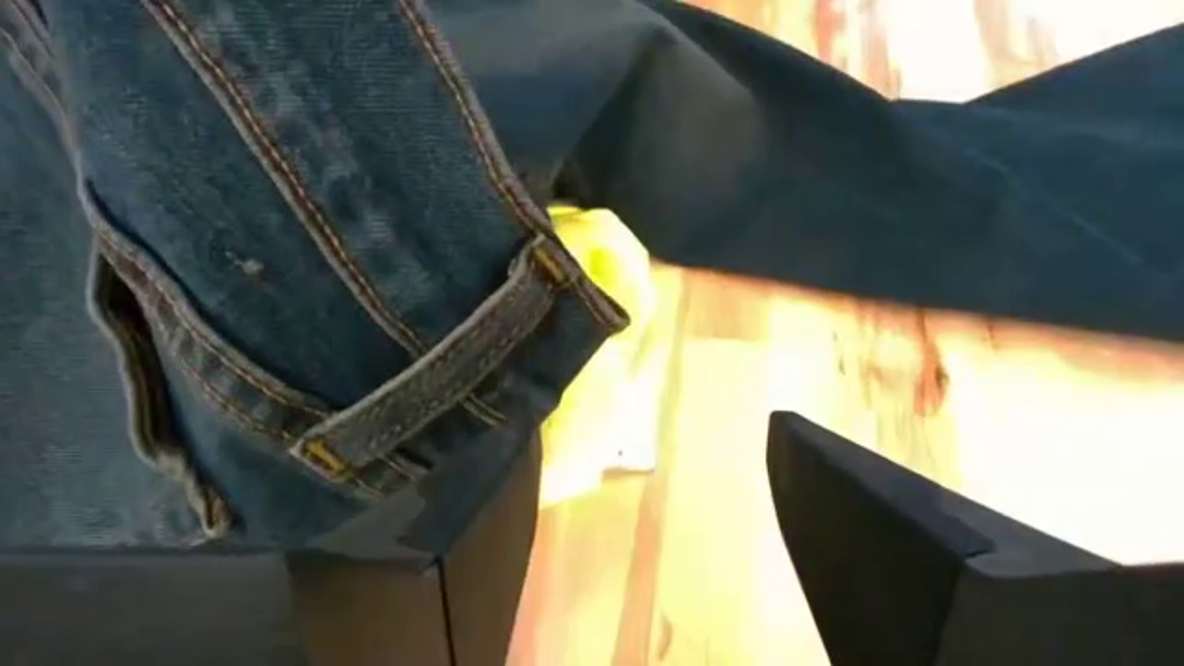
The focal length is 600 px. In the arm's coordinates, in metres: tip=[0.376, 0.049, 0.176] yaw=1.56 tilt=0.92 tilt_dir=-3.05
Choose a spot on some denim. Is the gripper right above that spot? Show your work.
Denim: at (306, 313)
Spot straight below the gripper: (678, 596)
Error right in the image ≈ -0.071 m
Error up in the image ≈ 0.031 m
Image right, in the arm's axes = (cos(yaw), sin(yaw)) = (cos(1.56), sin(1.56)) = (0.011, 1.000)
Image up, in the arm's axes = (-sin(yaw), cos(yaw)) = (-1.000, 0.011)
Move = error right · image right + error up · image up = -0.071 · (0.011, 1.000) + 0.031 · (-1.000, 0.011) = (-0.032, -0.071) m
Target = tip + move = (0.376, 0.049) + (-0.032, -0.071) = (0.344, -0.022) m
Length of the move = √((-0.032)² + (-0.071)²) = 0.078 m
Lined up (within 0.02 m)? 0.078 ≥ 0.02, so no
